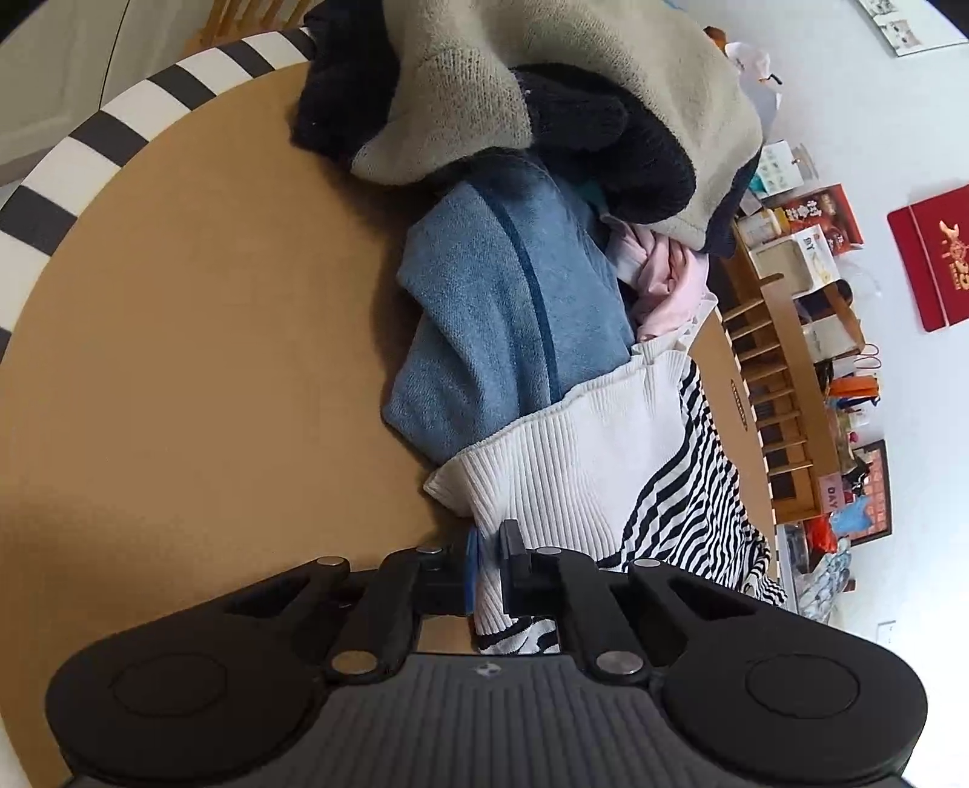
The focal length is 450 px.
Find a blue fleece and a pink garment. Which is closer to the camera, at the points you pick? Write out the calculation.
Blue fleece: pixel (516, 291), depth ≈ 15.3 cm
Pink garment: pixel (667, 274), depth ≈ 27.9 cm
Compare the depths: 15.3 < 27.9
Closer: blue fleece
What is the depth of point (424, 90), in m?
0.123
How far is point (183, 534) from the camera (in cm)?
9.5
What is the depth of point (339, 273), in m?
0.153
